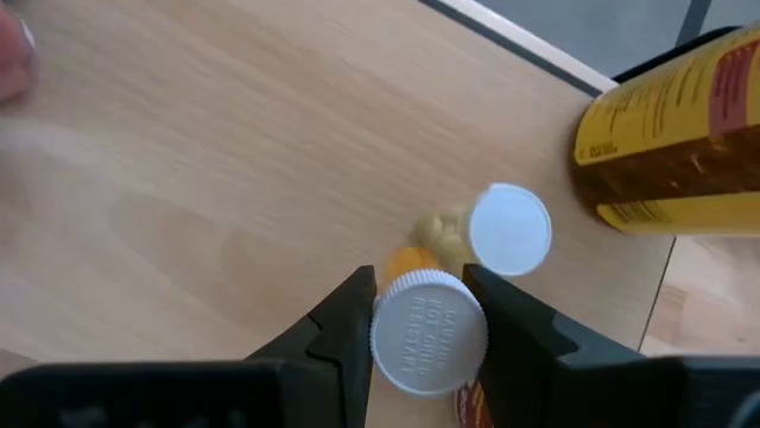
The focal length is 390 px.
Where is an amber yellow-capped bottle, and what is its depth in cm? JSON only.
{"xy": [677, 143], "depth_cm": 12.9}
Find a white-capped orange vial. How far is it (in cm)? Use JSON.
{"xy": [428, 333], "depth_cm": 7.9}
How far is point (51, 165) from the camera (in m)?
0.140
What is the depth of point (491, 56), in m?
0.171
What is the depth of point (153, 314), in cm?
14.5
